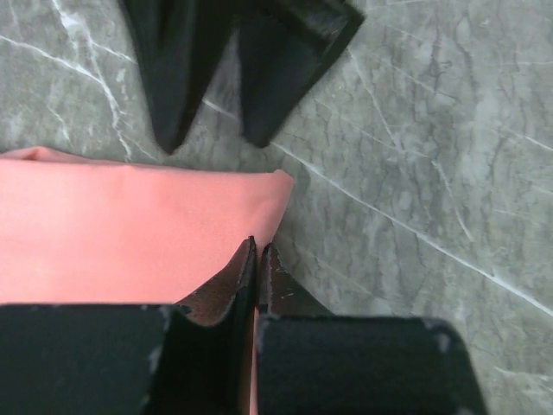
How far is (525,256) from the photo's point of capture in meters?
0.172

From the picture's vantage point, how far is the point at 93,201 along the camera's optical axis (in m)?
0.194

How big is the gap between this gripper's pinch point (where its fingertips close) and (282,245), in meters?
0.038

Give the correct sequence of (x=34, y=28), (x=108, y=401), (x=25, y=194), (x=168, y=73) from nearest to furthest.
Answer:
(x=108, y=401), (x=168, y=73), (x=25, y=194), (x=34, y=28)

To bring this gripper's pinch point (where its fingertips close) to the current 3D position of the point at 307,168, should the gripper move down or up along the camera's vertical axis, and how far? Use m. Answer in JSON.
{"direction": "up", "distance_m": 0.041}

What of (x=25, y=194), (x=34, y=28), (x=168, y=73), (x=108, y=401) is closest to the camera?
(x=108, y=401)

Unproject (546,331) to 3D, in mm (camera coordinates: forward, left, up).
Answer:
(166, -135, -60)

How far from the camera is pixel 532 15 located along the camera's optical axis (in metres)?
0.187

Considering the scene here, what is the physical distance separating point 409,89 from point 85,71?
0.199m

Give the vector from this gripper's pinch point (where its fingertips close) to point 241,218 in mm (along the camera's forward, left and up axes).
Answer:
(34, 12, 13)

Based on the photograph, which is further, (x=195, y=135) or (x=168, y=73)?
(x=195, y=135)

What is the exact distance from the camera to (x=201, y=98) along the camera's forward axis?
125 millimetres

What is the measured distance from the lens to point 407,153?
0.185 metres

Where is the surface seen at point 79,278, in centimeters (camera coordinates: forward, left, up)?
(19.3, 11.3, -4.0)

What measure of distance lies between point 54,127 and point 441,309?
0.250 metres

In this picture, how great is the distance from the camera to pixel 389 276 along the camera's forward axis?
178 mm

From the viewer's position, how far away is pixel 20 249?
197mm

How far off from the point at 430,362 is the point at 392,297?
0.513 feet

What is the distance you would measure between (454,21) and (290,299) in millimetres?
196

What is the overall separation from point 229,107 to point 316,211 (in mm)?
80

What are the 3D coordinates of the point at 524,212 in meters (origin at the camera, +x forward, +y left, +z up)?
(0.174, -0.130, -0.001)

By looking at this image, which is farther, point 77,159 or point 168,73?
point 77,159

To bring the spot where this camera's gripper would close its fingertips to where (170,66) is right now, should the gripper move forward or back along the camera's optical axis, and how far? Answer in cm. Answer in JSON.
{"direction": "back", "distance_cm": 2.9}

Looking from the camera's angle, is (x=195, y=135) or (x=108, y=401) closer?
(x=108, y=401)

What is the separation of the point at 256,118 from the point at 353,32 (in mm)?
65

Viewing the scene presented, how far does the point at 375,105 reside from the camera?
0.624 feet

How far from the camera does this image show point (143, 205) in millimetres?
190
